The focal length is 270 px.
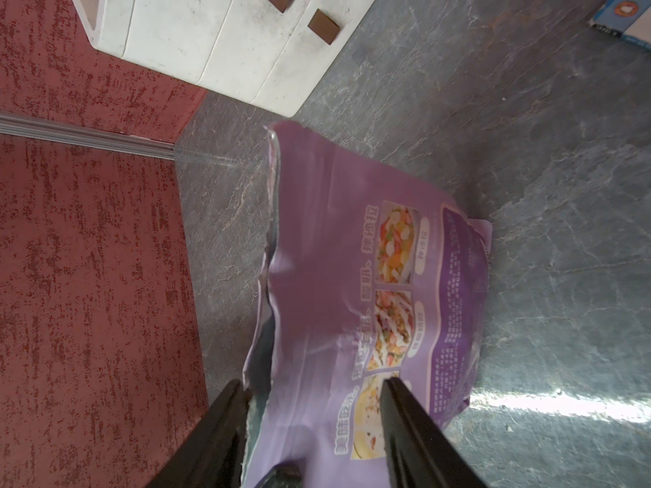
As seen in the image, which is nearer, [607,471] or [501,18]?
[607,471]

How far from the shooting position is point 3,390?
481mm

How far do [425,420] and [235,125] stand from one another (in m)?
0.583

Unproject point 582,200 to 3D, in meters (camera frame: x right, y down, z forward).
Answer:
(0.199, -0.032, 0.225)

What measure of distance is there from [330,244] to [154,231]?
0.793 meters

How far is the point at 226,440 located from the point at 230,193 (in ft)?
1.818

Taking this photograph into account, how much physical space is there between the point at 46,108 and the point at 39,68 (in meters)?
0.117

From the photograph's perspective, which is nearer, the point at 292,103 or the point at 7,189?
the point at 292,103

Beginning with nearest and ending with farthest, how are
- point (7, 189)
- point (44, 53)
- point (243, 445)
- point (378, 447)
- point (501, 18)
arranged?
point (243, 445) < point (378, 447) < point (501, 18) < point (44, 53) < point (7, 189)

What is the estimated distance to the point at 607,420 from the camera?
0.223 meters

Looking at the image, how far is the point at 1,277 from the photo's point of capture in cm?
50.9

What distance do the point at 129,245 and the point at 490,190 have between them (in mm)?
797

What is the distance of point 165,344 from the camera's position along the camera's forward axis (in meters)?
0.698

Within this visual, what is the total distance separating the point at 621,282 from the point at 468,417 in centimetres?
17.1

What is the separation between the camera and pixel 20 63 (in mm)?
471

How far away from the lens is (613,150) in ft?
0.698

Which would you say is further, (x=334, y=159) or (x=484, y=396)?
(x=484, y=396)

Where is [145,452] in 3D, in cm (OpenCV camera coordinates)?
(-41.9, 44.9, 61.7)

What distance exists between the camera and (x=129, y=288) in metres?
0.669

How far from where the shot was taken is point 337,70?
0.371m

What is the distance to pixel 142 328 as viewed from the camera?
67.0 centimetres

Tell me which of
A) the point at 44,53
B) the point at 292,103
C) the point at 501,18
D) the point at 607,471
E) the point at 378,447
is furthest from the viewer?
the point at 44,53

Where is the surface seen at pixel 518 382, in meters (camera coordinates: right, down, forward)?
(0.172, 0.116, 0.258)
